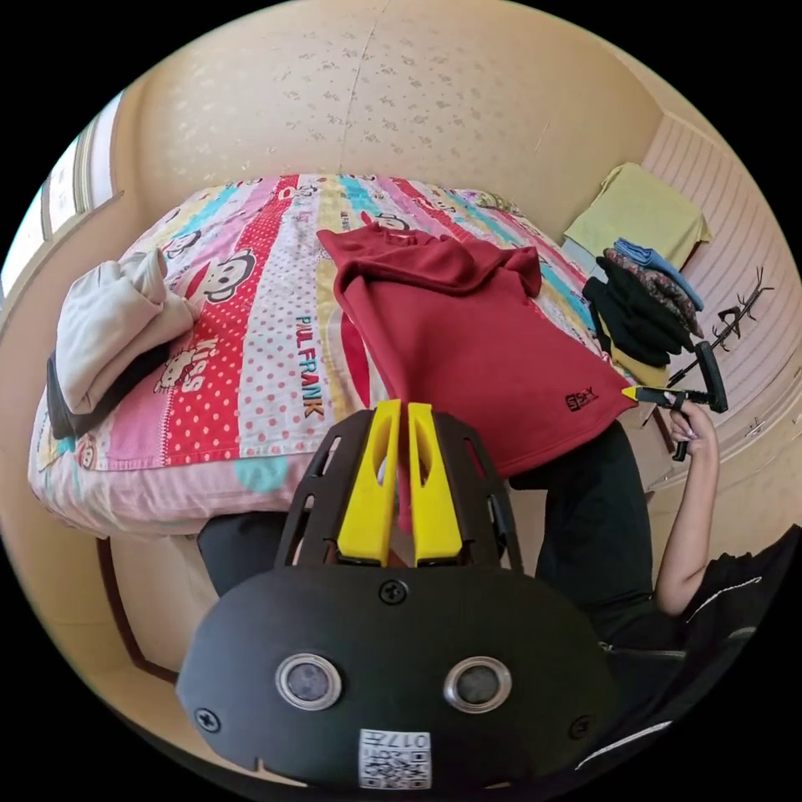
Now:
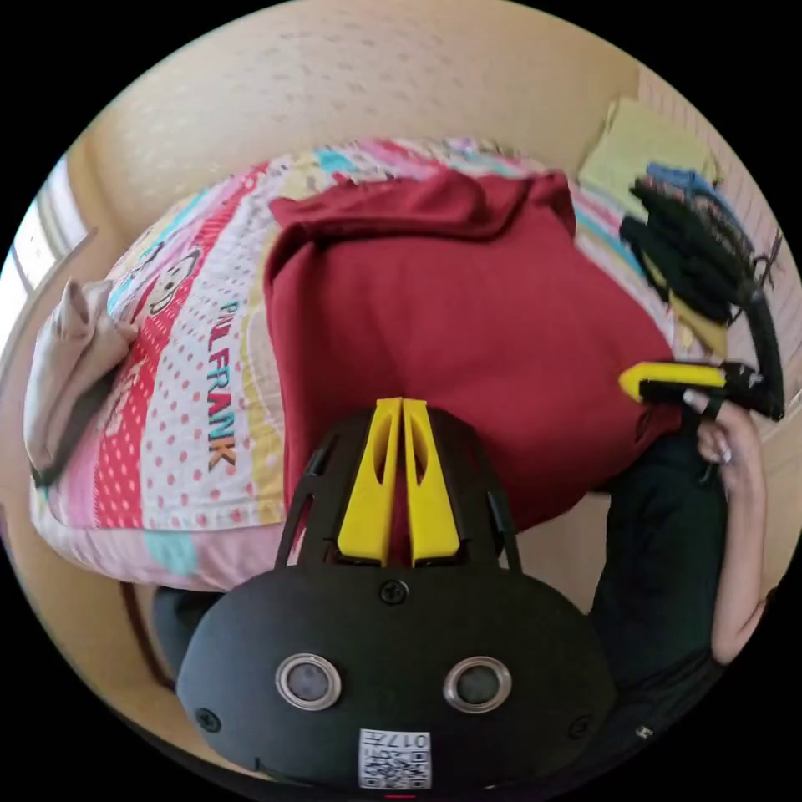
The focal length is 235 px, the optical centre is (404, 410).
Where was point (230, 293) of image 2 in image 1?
[301, 308]
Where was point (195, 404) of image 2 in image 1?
[290, 377]
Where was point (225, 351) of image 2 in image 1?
[312, 350]
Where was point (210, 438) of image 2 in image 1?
[303, 398]
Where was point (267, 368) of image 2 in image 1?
[341, 365]
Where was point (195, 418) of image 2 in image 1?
[291, 385]
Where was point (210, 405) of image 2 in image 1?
[303, 380]
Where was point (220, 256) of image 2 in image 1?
[278, 270]
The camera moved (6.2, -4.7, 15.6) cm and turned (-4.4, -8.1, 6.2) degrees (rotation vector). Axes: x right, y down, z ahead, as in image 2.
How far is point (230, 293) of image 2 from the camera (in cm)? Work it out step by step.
Same point in image 1: (301, 308)
Lens distortion: too large to triangulate
Estimated depth ≈ 21.8 cm
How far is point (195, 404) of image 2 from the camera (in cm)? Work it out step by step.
Same point in image 1: (290, 377)
Lens distortion: too large to triangulate
Estimated depth ≈ 15.3 cm
